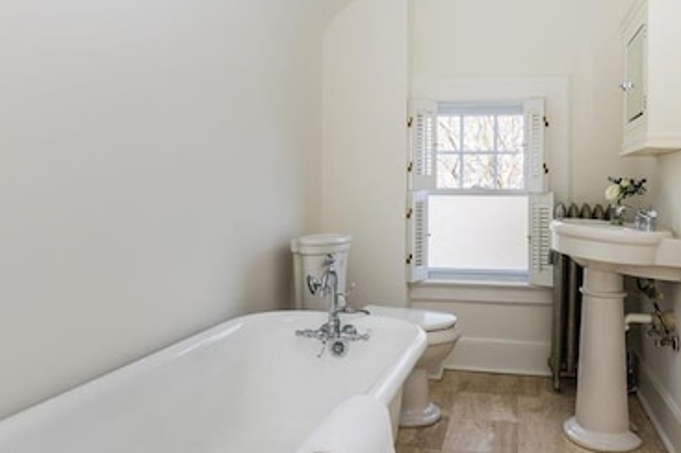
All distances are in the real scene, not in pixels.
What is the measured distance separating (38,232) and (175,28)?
90cm

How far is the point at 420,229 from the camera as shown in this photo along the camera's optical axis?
3.16 meters

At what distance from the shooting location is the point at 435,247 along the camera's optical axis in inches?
130

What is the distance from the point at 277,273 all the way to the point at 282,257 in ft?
0.35

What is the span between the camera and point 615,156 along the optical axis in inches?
108

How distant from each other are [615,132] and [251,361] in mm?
2430

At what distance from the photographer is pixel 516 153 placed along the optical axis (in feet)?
9.89

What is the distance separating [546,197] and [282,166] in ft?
5.20

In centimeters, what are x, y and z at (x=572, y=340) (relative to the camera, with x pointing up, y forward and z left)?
(-69, 269, -140)

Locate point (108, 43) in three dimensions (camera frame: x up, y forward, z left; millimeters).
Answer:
(560, 1674, 678)

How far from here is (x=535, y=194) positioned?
113 inches

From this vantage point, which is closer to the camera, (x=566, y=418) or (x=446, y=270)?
(x=566, y=418)

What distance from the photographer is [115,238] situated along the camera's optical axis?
1.71 metres

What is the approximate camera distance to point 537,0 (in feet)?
9.55

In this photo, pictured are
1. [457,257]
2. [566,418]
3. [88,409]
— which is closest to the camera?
[88,409]

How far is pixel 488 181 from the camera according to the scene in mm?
3095

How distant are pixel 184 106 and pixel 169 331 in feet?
2.75

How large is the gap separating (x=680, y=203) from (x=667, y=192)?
218mm

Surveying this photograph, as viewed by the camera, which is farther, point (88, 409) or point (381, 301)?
point (381, 301)

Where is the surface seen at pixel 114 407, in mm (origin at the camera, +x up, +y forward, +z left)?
(-493, 1482, 589)

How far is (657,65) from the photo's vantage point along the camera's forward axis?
1.79 m

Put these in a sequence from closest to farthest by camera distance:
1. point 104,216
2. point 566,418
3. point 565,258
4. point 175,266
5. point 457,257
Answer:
1. point 104,216
2. point 175,266
3. point 566,418
4. point 565,258
5. point 457,257

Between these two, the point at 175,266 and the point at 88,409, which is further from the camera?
the point at 175,266
